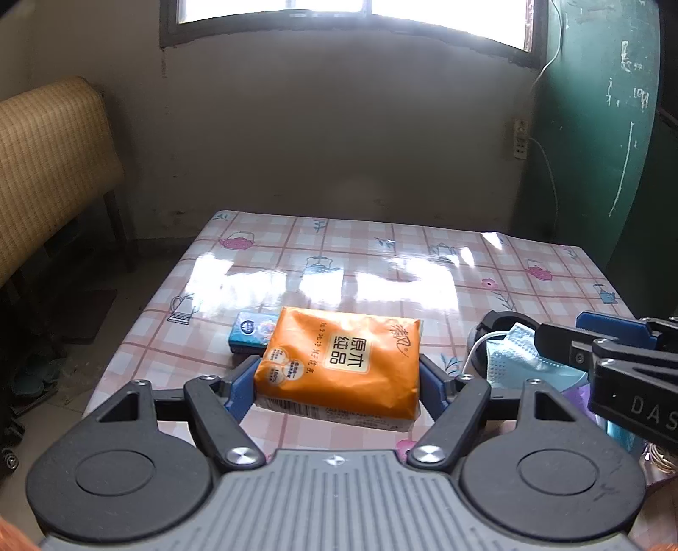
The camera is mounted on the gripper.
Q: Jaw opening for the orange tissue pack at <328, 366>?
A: My estimate is 6.5 centimeters.
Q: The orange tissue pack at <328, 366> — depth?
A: It's about 12.7 centimeters away.
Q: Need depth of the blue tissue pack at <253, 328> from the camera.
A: Depth: 35.8 centimeters.
